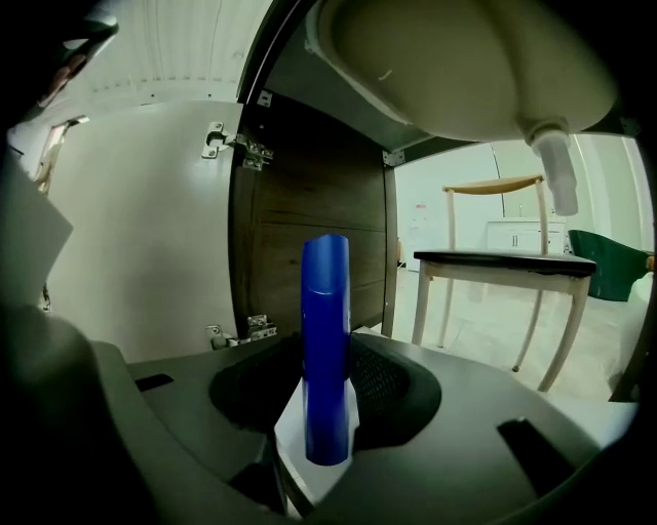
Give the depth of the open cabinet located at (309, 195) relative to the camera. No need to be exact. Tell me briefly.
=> 11 in or so.
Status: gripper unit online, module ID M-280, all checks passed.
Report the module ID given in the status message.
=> The module ID is M-280.
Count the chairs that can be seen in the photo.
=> There is one chair in view.
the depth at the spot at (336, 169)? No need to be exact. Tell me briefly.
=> 12 in or so.
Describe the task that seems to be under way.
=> The gripper seems to be handling a blue bottle-like object at an open cabinet, perhaps putting it in or taking it out.
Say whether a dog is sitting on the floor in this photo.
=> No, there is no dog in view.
